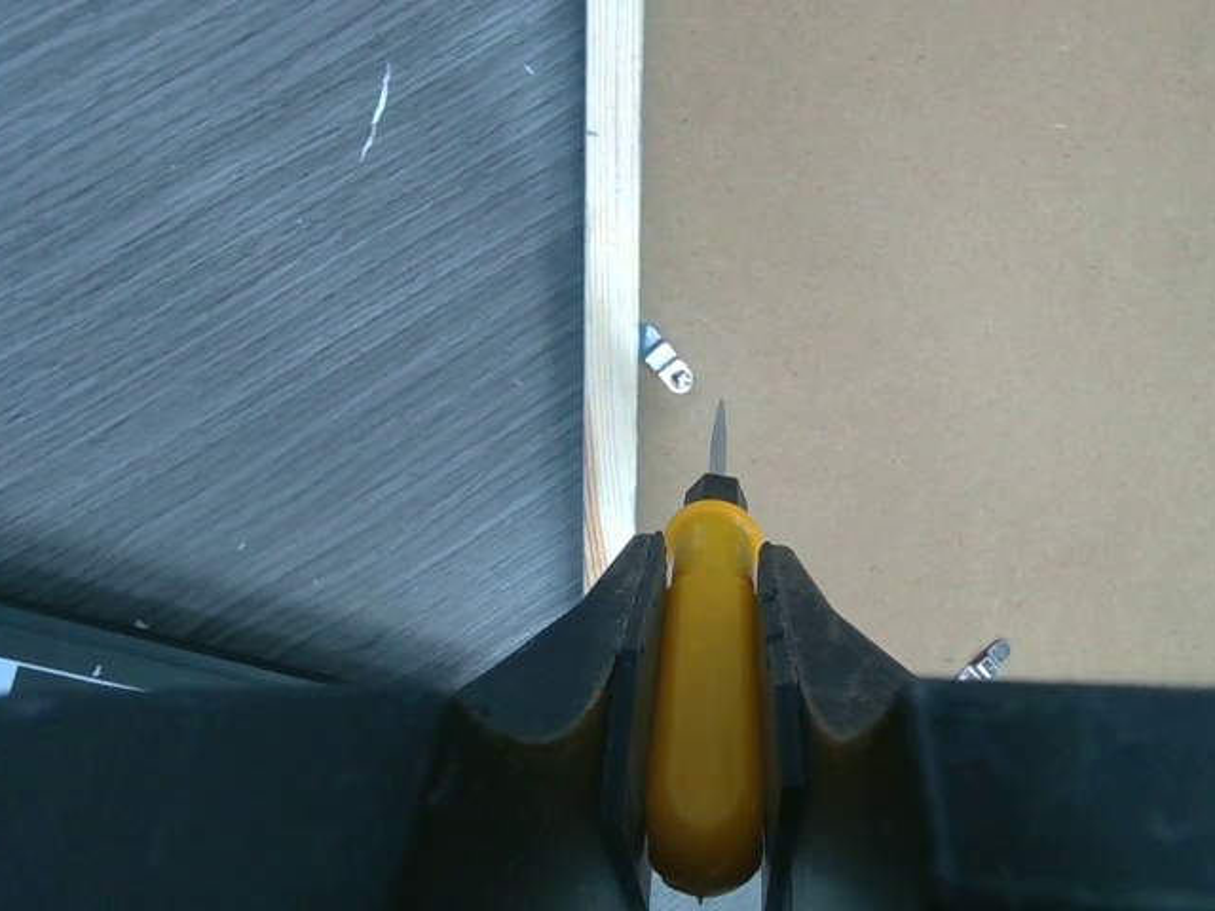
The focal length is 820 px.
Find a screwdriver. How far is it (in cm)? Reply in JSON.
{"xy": [707, 763], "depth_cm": 9.4}
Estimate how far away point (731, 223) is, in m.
0.236
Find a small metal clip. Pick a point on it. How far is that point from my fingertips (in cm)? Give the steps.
Where the fingertips would meet: pixel (707, 559), depth ≈ 14.9 cm
Small metal clip: pixel (657, 352), depth ≈ 24.2 cm
Ahead = object depth - fingertip depth = 24.2 - 14.9 = 9.3 cm
Right of the fingertips ≈ -1.6 cm
Down from the fingertips ≈ -5.0 cm
Distance = √(ahead² + right² + down²) = √(9.3² + (-1.6)² + (-5.0)²) = 10.7 cm
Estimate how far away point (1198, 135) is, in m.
0.255
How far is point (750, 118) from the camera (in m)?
0.230
